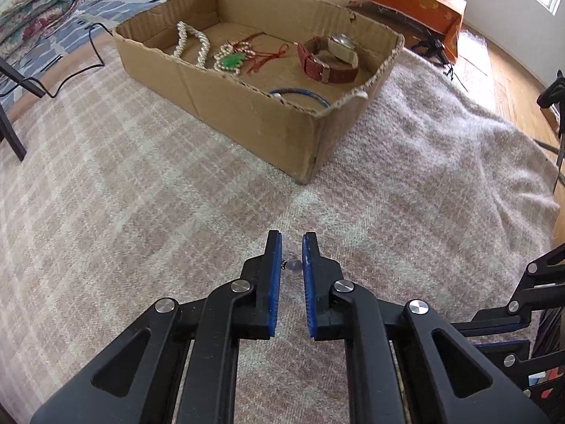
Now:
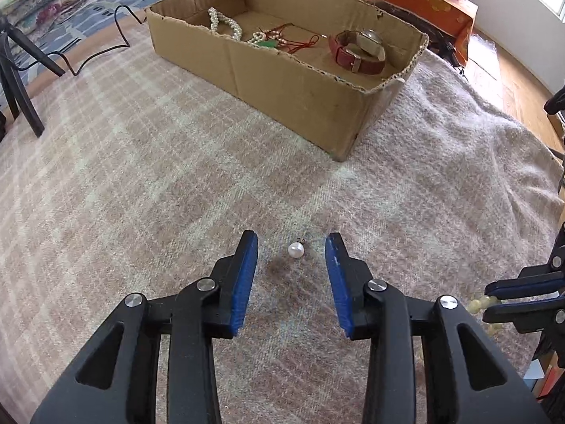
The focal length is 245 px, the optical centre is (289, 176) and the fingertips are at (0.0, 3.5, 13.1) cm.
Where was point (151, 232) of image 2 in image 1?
[117, 263]
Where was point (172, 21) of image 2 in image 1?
[131, 43]
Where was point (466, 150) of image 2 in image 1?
[448, 161]
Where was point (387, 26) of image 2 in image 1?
[361, 30]
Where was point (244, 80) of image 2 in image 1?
[202, 104]
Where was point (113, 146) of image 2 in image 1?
[83, 174]
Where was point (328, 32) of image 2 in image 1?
[299, 40]
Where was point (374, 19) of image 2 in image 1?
[347, 22]
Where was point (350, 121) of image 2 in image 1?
[306, 144]
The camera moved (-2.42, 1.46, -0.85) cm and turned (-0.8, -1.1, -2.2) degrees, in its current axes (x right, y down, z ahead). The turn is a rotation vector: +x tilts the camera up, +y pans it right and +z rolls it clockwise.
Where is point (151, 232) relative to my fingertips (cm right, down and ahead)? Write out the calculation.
In image 1: (117, 263)
Lens distortion: too large to triangulate
Estimated depth ≈ 13.1 cm
Right of the camera ≈ -8.6 cm
Down from the camera ≈ 3.5 cm
From the fingertips = (right, down, depth) - fingertips = (-8.6, 3.5, 13.1) - (0.0, 3.5, 13.1) = (-8.6, 0.0, 0.0) cm
If I closed now, would that point be between the fingertips? no
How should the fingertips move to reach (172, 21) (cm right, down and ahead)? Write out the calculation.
In image 1: (131, 43)
Lens distortion: too large to triangulate
Estimated depth ≈ 15.9 cm
Right of the camera ≈ -10.0 cm
Down from the camera ≈ -13.2 cm
From the fingertips = (right, down, depth) - fingertips = (-10.0, -13.2, 15.9) - (0.0, 3.5, 13.1) = (-10.0, -16.7, 2.8) cm
If I closed now, would that point be between the fingertips? no
